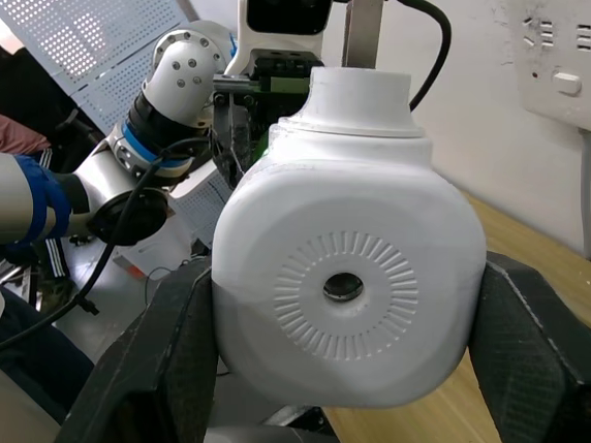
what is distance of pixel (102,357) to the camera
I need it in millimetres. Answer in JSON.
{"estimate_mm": 64}
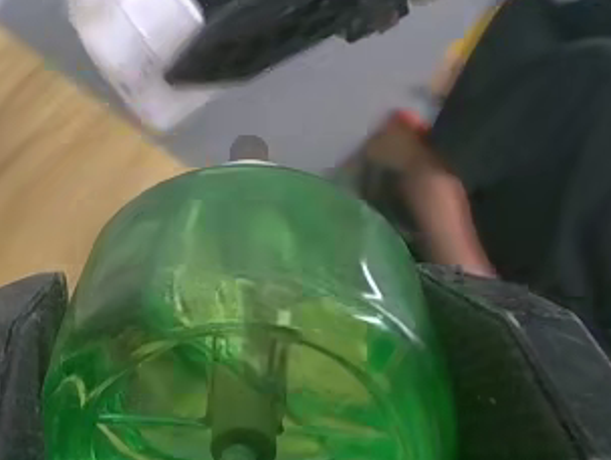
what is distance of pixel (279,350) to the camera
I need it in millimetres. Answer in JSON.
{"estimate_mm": 77}
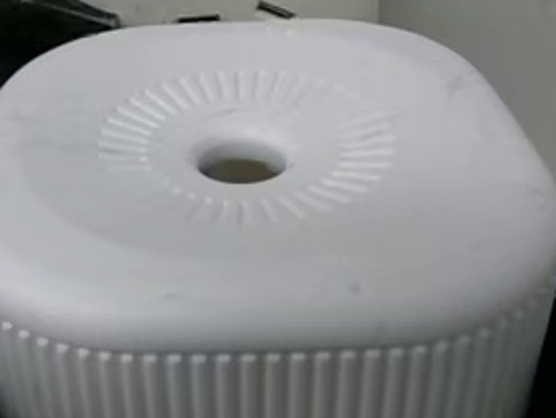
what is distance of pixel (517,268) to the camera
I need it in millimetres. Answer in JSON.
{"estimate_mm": 69}
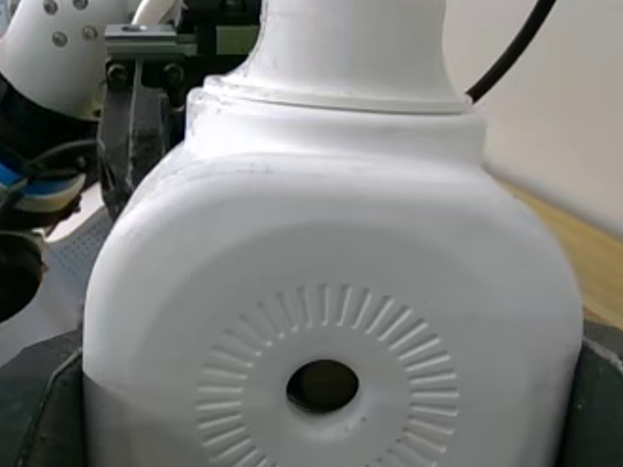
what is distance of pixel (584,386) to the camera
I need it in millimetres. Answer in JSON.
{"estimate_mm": 88}
